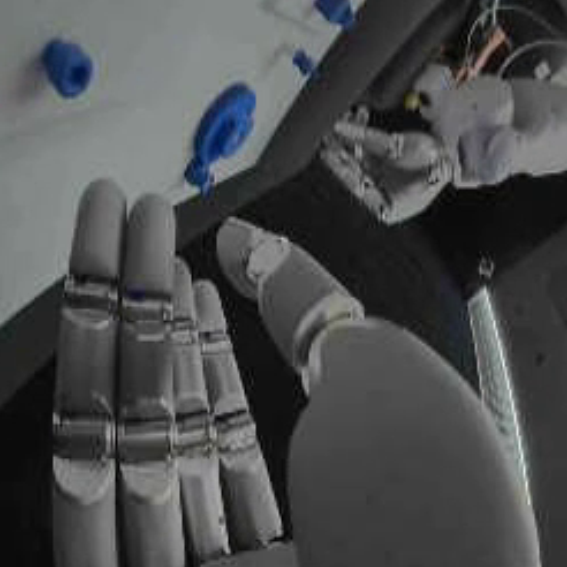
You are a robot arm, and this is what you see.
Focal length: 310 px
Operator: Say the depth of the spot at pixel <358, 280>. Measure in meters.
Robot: 1.478
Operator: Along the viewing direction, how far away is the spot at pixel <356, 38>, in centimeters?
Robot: 38.6
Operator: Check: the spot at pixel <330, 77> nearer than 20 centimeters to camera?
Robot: No
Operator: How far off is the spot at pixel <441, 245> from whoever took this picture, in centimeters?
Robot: 286.1
